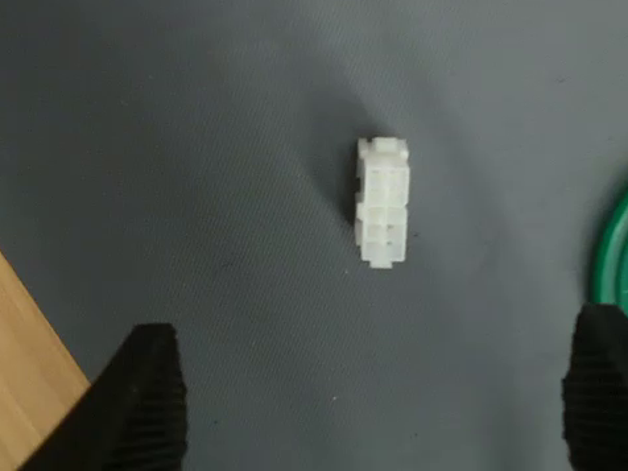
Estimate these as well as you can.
What's the overall length of the terminal, in cm? Round it. Return JSON.
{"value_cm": 3}
Along the viewing direction, how far away is the terminal, in cm? Round it. Return JSON.
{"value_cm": 18}
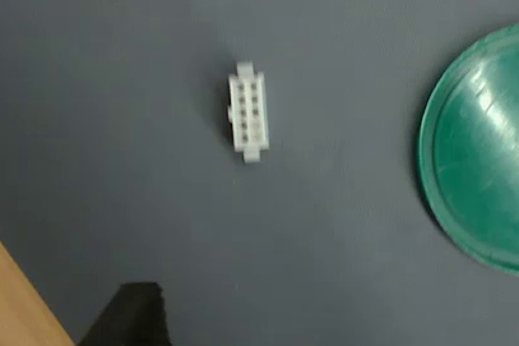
Along the viewing direction, how far away is the terminal, in cm? Round it. Return JSON.
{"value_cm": 24}
